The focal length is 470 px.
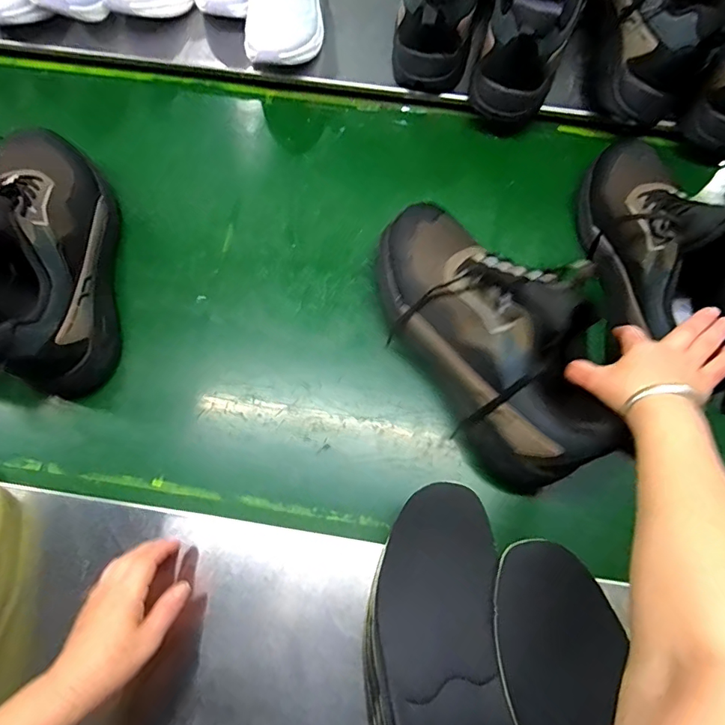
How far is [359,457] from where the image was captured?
516mm

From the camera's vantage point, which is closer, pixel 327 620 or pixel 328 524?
pixel 327 620

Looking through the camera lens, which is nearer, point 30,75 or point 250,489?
point 250,489

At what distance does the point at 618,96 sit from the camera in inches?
22.33

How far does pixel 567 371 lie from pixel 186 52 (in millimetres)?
647

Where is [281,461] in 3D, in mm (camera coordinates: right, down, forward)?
(-88, 109, 514)

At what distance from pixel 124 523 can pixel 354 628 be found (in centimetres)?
24.8

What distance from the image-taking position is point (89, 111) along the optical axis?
27.78 inches

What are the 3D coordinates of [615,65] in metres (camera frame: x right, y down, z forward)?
(0.305, -0.358, 0.565)

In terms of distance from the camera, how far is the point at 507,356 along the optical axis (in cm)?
41.8

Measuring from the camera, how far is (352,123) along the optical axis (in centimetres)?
64.8

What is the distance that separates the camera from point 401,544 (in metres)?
0.416

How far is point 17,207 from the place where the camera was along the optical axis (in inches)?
17.78

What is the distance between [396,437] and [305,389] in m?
0.118

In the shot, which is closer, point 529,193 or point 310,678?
point 310,678

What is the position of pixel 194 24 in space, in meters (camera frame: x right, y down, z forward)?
(-0.240, -0.483, 0.669)

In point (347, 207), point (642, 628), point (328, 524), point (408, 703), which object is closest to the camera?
point (642, 628)

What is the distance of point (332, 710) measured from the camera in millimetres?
424

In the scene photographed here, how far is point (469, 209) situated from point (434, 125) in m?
0.137

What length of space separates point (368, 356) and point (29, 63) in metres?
0.663

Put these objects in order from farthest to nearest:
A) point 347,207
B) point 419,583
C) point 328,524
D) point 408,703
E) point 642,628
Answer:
point 347,207
point 328,524
point 419,583
point 408,703
point 642,628

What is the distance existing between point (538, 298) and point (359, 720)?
407mm

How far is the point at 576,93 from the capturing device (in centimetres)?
64.8
